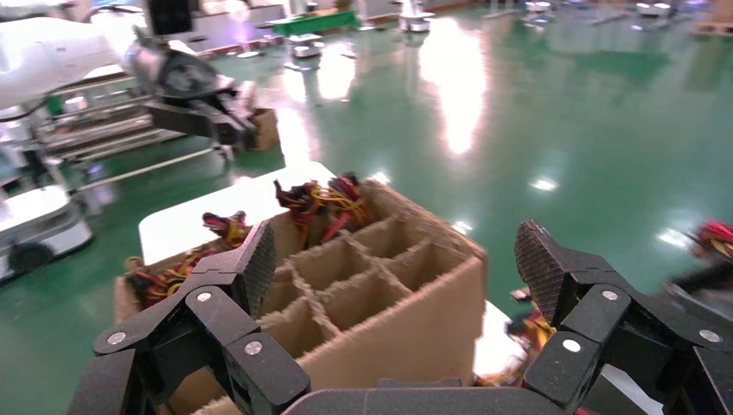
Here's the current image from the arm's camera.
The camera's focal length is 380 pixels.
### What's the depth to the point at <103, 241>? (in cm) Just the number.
254

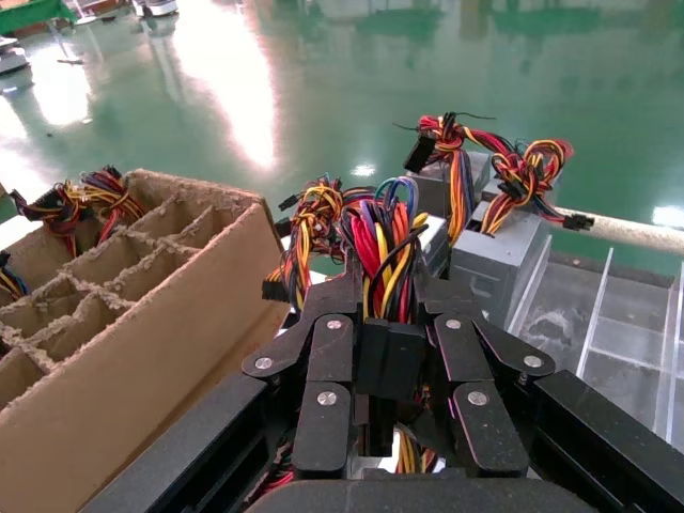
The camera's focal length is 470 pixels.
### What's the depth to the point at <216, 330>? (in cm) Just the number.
54

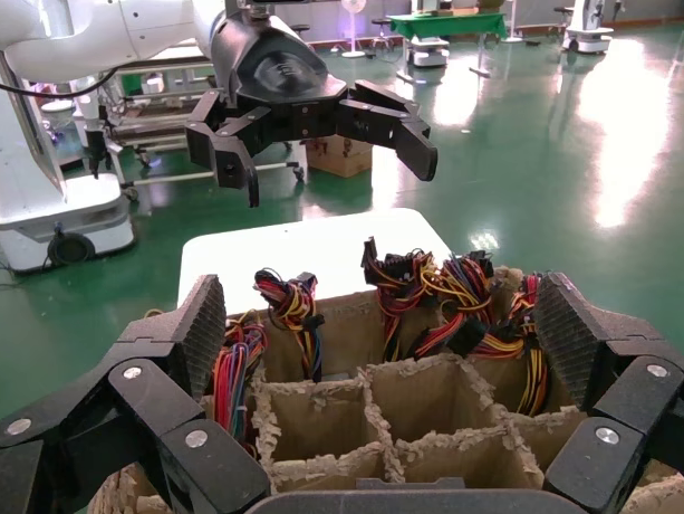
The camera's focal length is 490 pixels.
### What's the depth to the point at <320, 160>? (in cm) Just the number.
351

